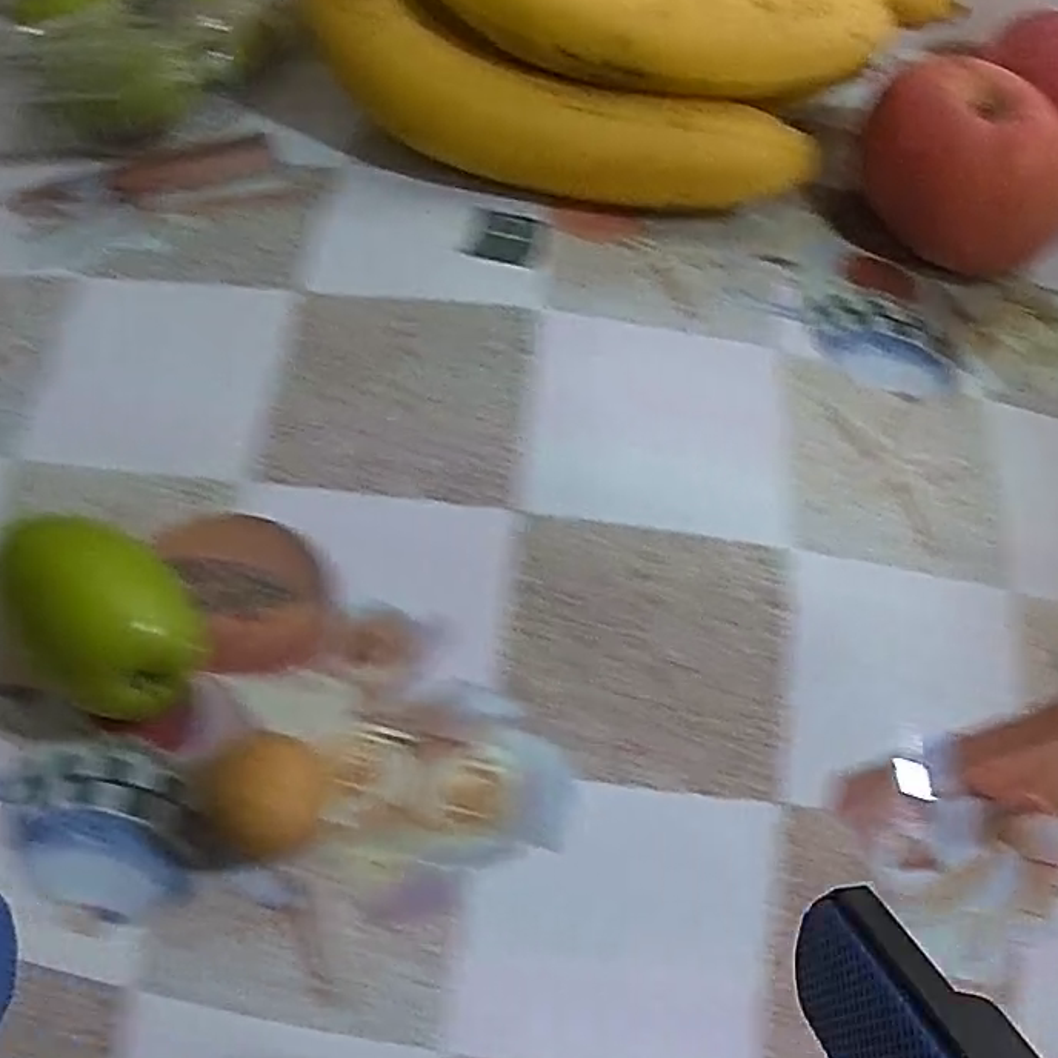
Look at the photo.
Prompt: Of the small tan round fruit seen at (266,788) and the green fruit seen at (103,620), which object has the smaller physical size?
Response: the small tan round fruit

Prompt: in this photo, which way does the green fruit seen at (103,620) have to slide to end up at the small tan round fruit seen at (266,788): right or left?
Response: right

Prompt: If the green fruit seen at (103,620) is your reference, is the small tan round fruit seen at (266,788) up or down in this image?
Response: down

